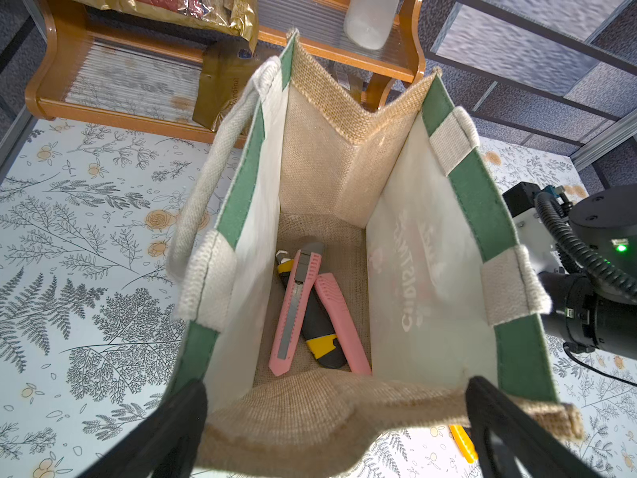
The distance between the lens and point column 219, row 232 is 0.12 metres.
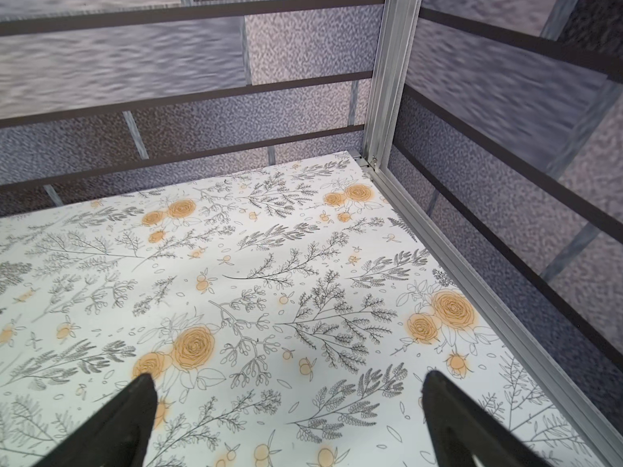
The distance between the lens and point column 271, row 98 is 0.44 metres.
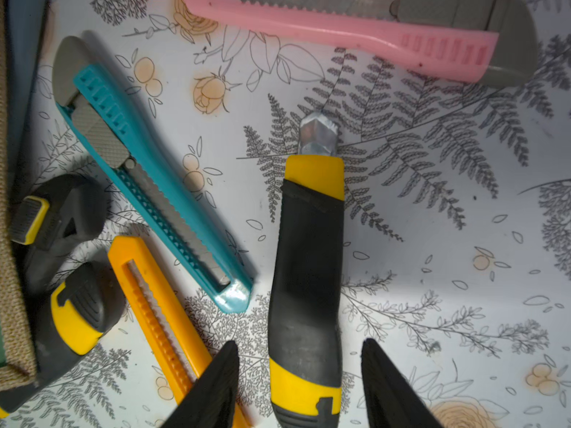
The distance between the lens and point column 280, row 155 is 0.13 metres.
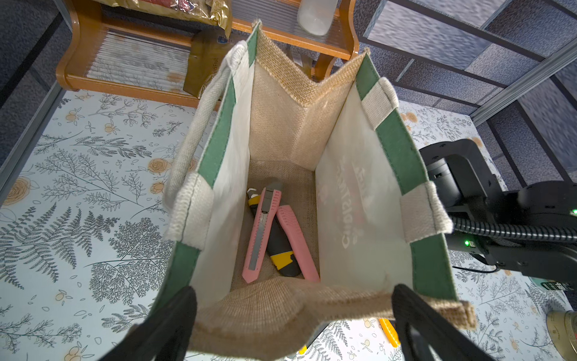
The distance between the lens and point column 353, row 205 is 0.25 metres.
